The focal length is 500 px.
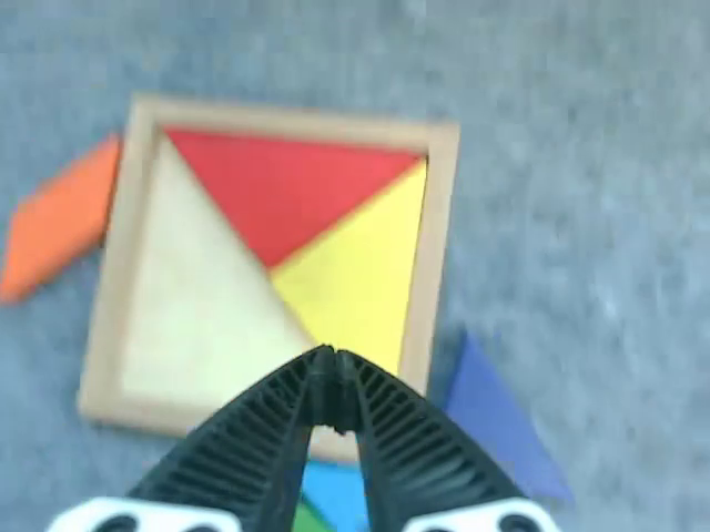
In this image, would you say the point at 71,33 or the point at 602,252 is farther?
the point at 71,33

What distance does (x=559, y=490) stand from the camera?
16.7 cm

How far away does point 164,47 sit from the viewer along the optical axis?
197 mm

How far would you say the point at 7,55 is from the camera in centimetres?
20.1

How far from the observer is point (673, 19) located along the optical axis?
18.3 centimetres

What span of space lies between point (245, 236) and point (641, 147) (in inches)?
5.72

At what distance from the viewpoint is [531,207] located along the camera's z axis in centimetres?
18.0

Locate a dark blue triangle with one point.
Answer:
[488, 416]

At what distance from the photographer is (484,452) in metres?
0.090

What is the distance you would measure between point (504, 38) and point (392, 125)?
5.5 centimetres

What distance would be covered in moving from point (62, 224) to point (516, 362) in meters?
0.171

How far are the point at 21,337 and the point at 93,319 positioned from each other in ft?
0.115

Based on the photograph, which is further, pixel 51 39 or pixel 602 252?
pixel 51 39

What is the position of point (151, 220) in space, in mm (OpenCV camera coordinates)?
(-81, -17, 187)

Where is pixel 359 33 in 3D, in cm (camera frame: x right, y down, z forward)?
(-0.3, -8.9, 19.1)

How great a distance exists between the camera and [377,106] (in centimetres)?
18.8

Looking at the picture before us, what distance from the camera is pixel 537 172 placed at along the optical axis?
0.181 meters
